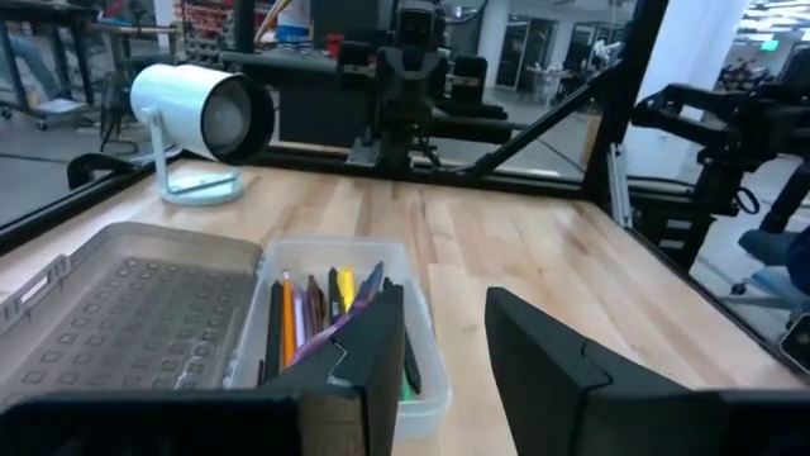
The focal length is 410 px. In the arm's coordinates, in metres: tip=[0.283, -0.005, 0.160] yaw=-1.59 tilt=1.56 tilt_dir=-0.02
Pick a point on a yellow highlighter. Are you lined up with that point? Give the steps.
Yellow highlighter: pixel (344, 272)
Going straight down, the gripper lands: below the image
Gap right in the image ≈ -0.060 m
Gap up in the image ≈ 0.283 m
Image right, in the arm's axes = (cos(yaw), sin(yaw)) = (cos(-1.59), sin(-1.59)) = (-0.019, -1.000)
Image up, in the arm's axes = (-sin(yaw), cos(yaw)) = (1.000, -0.019)
Move = gap right · image right + gap up · image up = -0.060 · (-0.019, -1.000) + 0.283 · (1.000, -0.019) = (0.284, 0.055) m
Target = tip + move = (0.283, -0.005) + (0.284, 0.055) = (0.567, 0.050) m
Distance to move = √(0.284² + 0.055²) = 0.289 m
Lined up (within 0.02 m)? 0.289 ≥ 0.02, so no
